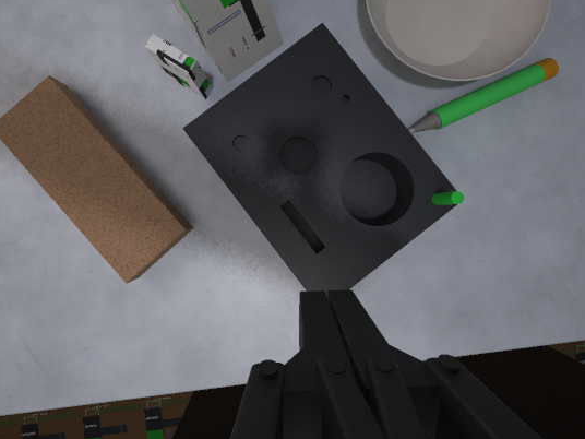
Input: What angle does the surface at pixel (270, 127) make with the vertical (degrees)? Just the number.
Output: 90
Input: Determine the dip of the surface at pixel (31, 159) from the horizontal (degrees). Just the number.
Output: 0
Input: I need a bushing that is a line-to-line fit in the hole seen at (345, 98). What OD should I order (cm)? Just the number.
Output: 0.6
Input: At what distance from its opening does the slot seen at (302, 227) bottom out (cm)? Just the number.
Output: 1.5
